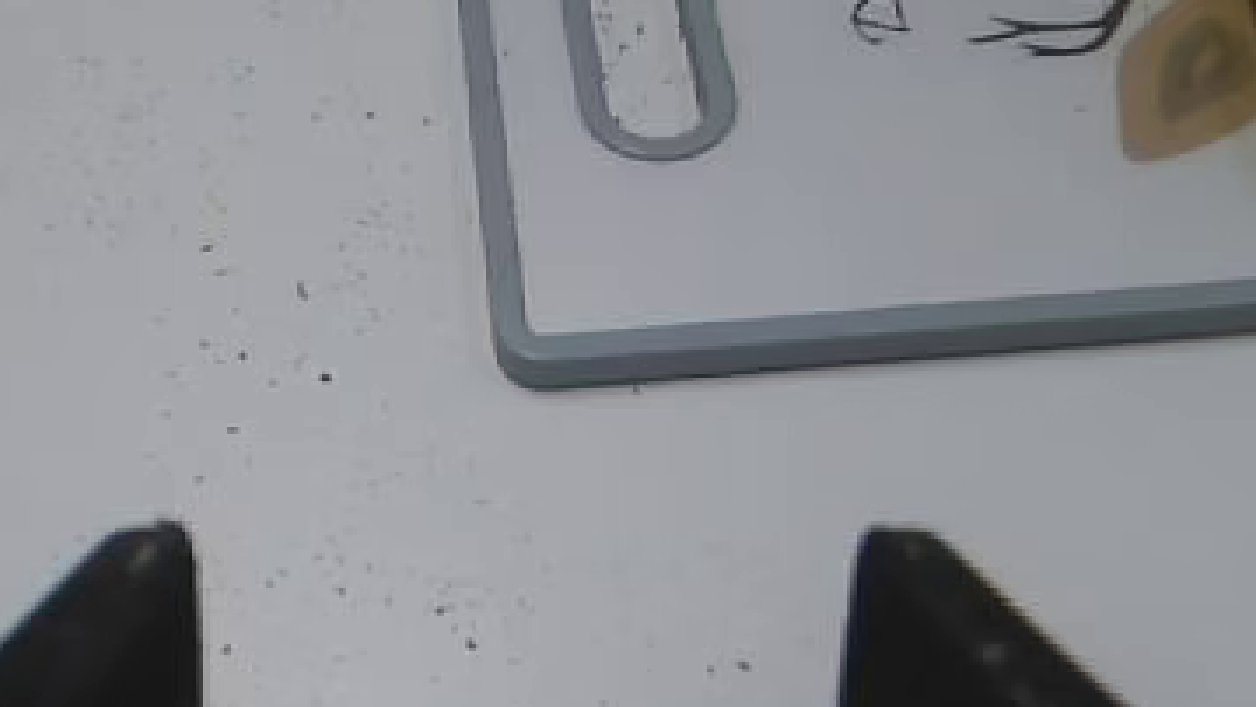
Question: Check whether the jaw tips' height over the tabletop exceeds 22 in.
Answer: No

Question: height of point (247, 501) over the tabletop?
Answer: 0.0 in

